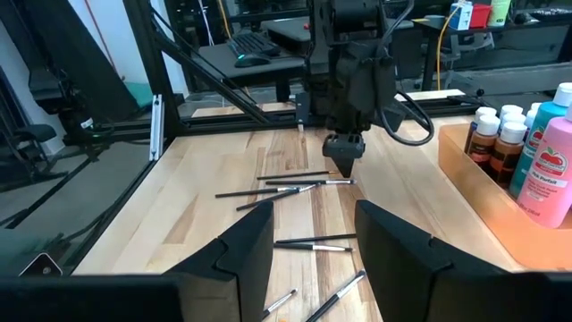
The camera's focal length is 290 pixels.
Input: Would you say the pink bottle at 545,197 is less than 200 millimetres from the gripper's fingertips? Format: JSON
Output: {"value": false}
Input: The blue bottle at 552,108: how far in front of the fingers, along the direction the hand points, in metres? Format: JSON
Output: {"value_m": 0.256}
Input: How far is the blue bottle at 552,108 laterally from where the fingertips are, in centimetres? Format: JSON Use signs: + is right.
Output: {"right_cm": 30.9}
